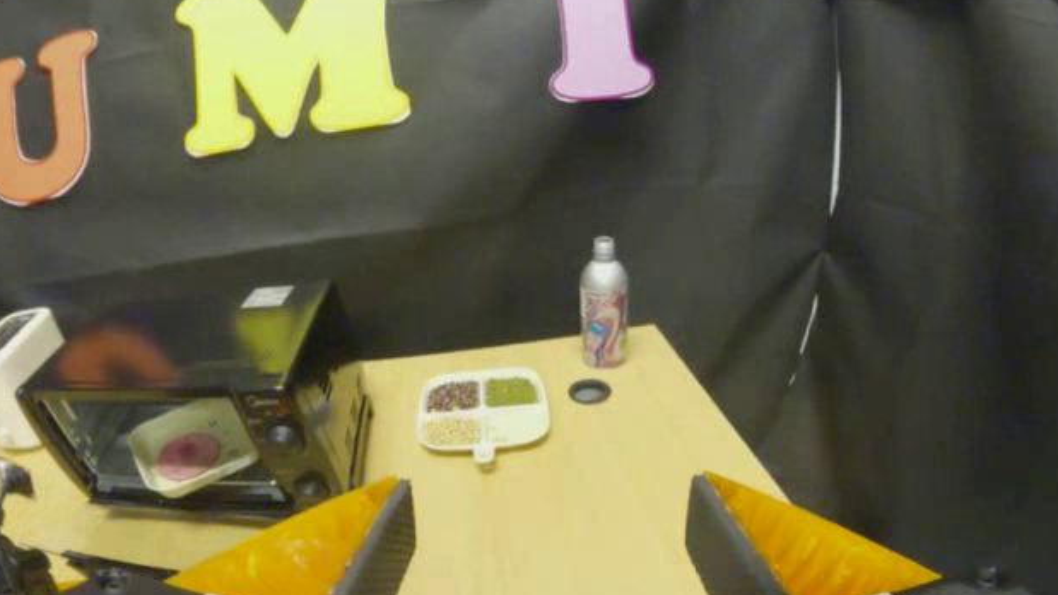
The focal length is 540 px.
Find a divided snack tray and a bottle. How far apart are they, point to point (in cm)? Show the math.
Divided snack tray: at (479, 406), depth ≈ 63.2 cm
Bottle: at (600, 274), depth ≈ 68.0 cm
Offset across the image ≈ 23.2 cm
Depth offset = 68.0 - 63.2 = 4.8 cm
Straight-line distance = sqrt(offset across the image^2 + depth offset^2) = sqrt(23.2^2 + 4.8^2) = 23.7 cm
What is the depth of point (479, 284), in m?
0.854
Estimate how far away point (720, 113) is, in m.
0.832
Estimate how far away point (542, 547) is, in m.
0.435
